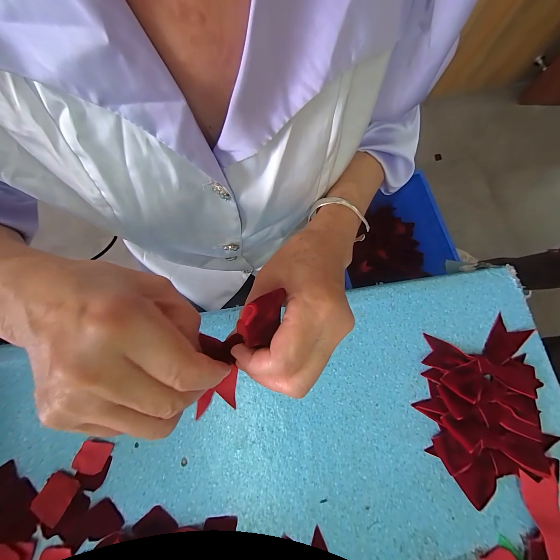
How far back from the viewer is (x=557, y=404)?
0.321 meters

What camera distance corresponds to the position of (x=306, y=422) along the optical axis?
309mm

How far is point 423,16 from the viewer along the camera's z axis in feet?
0.580

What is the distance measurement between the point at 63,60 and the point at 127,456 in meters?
0.365

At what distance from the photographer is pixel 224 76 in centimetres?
15.8

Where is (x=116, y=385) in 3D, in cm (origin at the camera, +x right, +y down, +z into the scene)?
(-7.8, 5.0, 12.1)

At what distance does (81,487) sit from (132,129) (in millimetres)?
371

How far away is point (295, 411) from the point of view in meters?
0.311

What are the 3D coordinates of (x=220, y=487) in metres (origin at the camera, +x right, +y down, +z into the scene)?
(-0.068, 0.238, 0.289)

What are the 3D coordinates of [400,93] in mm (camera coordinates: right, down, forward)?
(102, -157, 213)

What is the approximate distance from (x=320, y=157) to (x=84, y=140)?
168 mm

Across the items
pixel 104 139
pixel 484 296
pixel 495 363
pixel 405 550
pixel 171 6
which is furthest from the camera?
pixel 484 296

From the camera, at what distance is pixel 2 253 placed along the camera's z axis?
6.49 inches

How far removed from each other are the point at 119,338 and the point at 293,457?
274mm

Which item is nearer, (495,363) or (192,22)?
(192,22)

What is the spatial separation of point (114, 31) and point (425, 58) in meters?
0.201

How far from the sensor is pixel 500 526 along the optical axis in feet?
0.941

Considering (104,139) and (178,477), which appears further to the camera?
(178,477)

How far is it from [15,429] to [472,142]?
176.4cm

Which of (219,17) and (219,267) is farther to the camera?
(219,267)

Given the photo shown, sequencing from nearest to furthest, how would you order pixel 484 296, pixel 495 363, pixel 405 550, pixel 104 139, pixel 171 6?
pixel 171 6 < pixel 104 139 < pixel 405 550 < pixel 495 363 < pixel 484 296

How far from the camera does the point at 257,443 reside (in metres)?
0.302

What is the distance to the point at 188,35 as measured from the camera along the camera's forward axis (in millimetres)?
138
